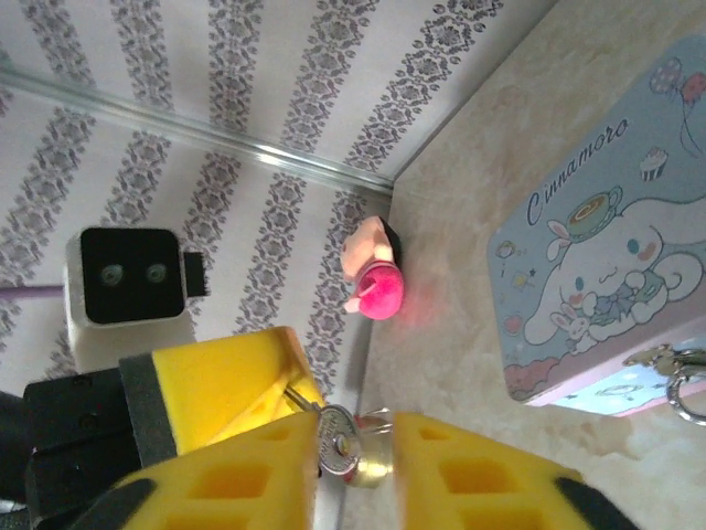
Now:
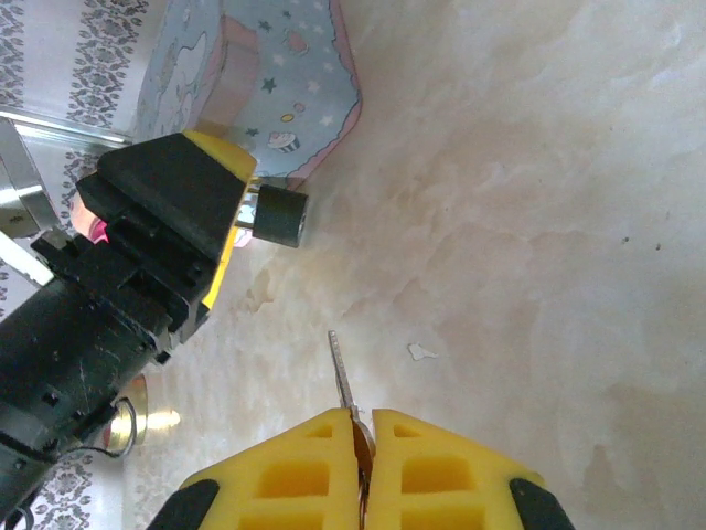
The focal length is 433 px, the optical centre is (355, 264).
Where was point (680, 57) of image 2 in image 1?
out of view
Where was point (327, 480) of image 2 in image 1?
on the gripper
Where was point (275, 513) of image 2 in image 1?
on the gripper
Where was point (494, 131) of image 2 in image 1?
out of view
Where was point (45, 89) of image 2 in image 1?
[336, 140]
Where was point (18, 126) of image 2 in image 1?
[306, 168]
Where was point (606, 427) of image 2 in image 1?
out of view
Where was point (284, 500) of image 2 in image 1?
on the gripper
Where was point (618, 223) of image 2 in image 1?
out of view
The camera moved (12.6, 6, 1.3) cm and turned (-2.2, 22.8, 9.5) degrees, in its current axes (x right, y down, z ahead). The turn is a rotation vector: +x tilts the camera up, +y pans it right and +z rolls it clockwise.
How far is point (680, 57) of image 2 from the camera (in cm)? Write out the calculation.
Same point in image 1: out of view, so can't triangulate
Estimated depth: about 11.1 cm
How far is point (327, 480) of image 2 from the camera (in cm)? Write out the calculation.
Same point in image 1: it moves with the camera, so can't triangulate
Estimated depth: about 6.7 cm
